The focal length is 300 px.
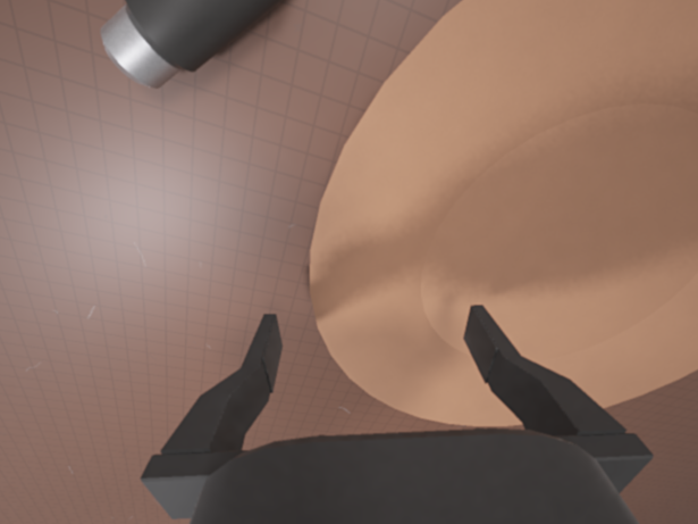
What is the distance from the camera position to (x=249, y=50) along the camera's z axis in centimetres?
9.0

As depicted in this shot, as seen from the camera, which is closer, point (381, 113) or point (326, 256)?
point (381, 113)

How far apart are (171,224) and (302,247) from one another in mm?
53

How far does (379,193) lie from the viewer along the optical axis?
0.343 ft

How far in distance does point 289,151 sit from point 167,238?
0.209 feet

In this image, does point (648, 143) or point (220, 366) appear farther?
point (220, 366)

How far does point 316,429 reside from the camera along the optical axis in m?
0.21

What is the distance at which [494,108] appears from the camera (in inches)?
3.66

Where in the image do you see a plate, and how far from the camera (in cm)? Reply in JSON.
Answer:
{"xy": [528, 201], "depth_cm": 11.8}

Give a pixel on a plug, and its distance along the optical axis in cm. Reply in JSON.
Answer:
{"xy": [181, 27], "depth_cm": 7.1}

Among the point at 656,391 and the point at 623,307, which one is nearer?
the point at 623,307

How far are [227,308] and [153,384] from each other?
80 mm

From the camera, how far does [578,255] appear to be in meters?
0.13

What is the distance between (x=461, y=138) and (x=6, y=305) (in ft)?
0.69

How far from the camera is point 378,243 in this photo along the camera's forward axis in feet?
0.39

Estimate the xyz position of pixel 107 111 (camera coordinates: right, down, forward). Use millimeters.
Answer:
(-79, -49, 97)

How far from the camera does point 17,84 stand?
0.09m

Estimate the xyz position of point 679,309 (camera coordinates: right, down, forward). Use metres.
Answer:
(0.168, 0.024, 0.153)

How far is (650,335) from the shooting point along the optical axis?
162 mm
